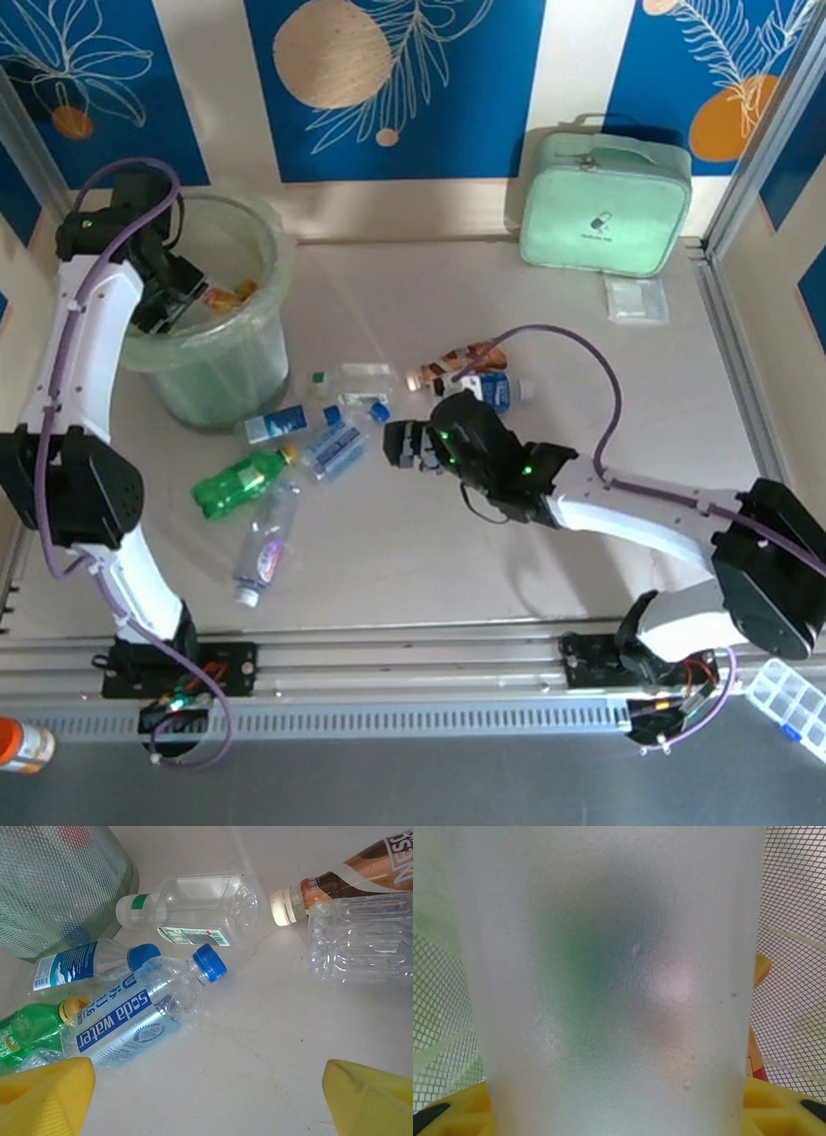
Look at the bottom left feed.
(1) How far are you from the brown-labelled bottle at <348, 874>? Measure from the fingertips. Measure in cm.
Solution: 18.7 cm
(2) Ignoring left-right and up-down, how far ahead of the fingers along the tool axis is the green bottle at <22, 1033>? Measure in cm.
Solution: 12.8 cm
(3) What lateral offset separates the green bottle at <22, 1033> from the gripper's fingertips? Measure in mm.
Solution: left 183 mm
